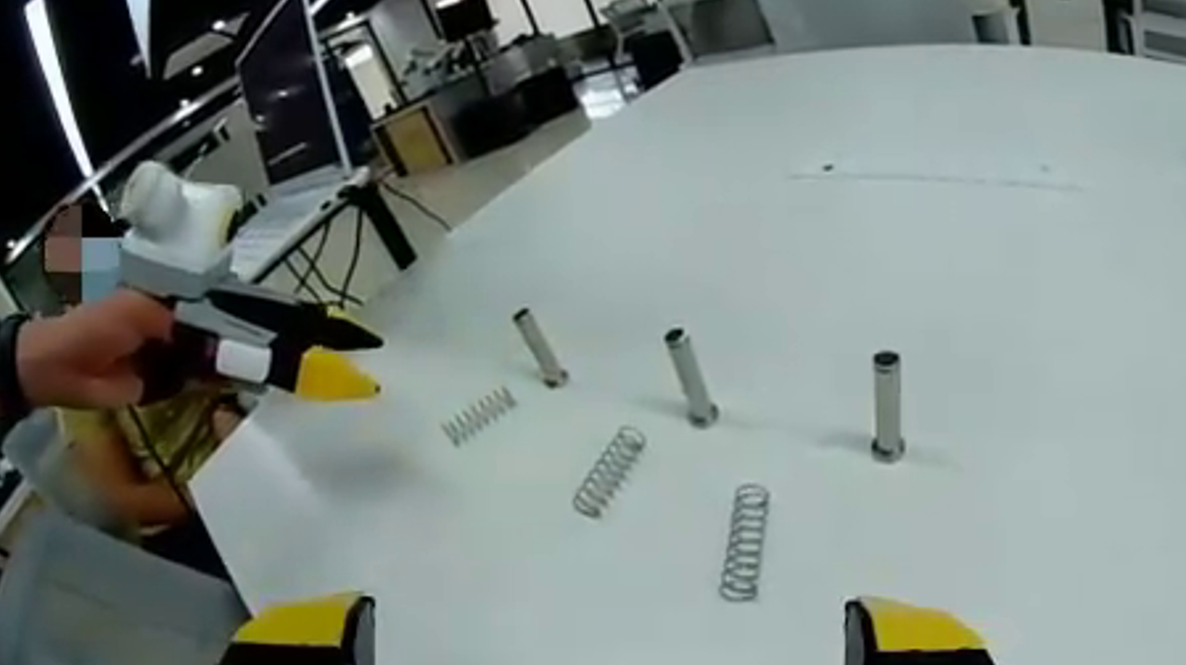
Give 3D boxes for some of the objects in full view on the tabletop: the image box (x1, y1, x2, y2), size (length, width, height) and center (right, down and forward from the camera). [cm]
- metal cylinder pin: [872, 351, 906, 462]; [1.4, 0.6, 5.7]; [12.9, 3.4, 21.8] cm

